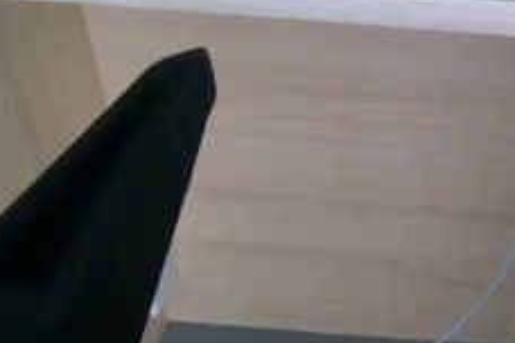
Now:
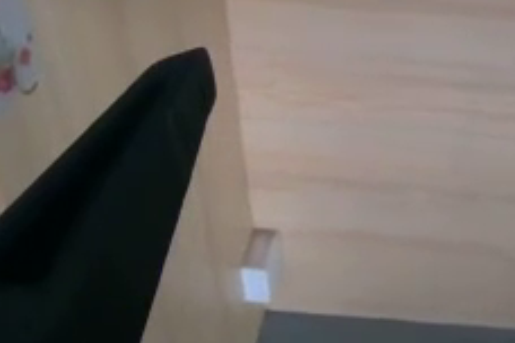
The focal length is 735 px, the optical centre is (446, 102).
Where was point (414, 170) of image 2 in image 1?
[294, 178]
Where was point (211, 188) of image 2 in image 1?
hidden
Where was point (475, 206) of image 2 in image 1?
[361, 215]
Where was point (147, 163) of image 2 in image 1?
on the gripper
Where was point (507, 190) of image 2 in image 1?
[390, 200]
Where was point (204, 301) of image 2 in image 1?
hidden
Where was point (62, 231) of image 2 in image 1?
on the gripper
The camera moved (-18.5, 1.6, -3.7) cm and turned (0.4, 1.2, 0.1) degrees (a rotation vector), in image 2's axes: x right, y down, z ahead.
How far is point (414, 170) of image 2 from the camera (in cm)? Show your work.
In image 1: (294, 178)
Lens distortion: small
With the camera's turn undone = (294, 178) rotated by (-0.4, -1.2, -0.1) degrees = (278, 184)
Disparity in x = 278 - 414 = -136 px
Pixels from centre = 278 - 446 = -168 px
Depth = (focal length * move right - pixels from centre * move ahead) / disparity = (735 * (-18.5) - (-168) * (-3.7)) / (-136) = (-13597.5 - 621.6) / (-136) = -14219.1 / (-136) = 104.6 cm
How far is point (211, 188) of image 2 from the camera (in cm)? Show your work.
In image 1: hidden, so can't triangulate
Estimated depth: about 93.6 cm
